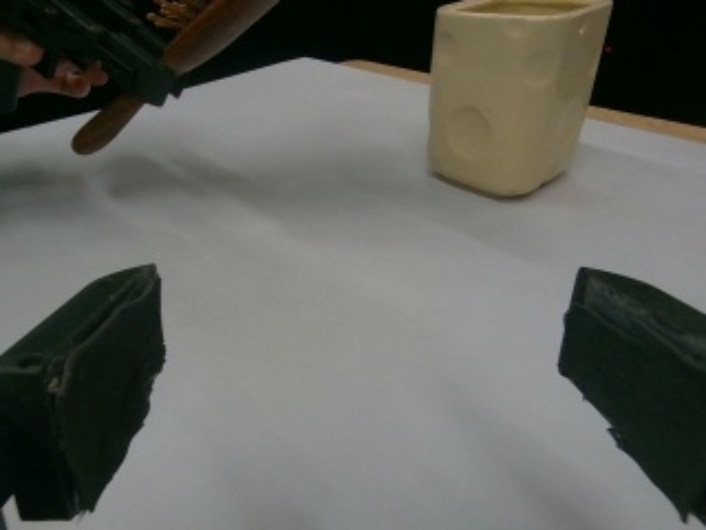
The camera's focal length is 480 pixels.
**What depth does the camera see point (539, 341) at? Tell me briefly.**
Maybe 219 mm.

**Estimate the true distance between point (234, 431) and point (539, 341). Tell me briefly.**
Roughly 136 mm in a straight line.

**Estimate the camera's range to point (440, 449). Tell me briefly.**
Around 176 mm.

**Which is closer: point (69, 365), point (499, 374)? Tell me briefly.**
Point (69, 365), I think.

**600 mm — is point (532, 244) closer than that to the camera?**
yep

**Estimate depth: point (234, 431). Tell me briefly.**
It's about 182 mm away.

